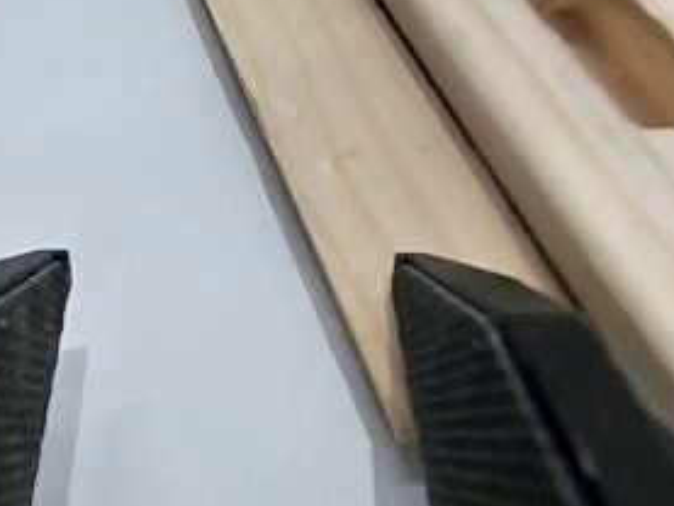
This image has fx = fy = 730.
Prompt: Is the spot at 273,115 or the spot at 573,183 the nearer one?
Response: the spot at 573,183

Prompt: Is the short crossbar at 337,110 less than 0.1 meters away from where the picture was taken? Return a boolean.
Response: false

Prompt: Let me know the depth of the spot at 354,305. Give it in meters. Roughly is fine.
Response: 0.11 meters

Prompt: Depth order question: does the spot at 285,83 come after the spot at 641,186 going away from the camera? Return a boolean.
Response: true

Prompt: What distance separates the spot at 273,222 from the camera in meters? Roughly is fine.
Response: 0.13 meters

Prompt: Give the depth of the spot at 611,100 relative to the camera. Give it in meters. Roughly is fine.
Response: 0.11 meters

